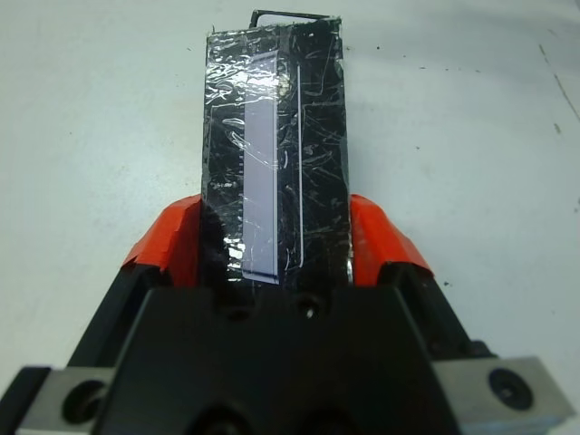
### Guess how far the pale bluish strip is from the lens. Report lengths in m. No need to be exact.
0.11

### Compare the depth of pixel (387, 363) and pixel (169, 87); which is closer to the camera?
pixel (387, 363)

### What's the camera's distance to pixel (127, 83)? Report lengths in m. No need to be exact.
0.18

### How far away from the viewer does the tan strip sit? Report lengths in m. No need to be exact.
Not in this picture.

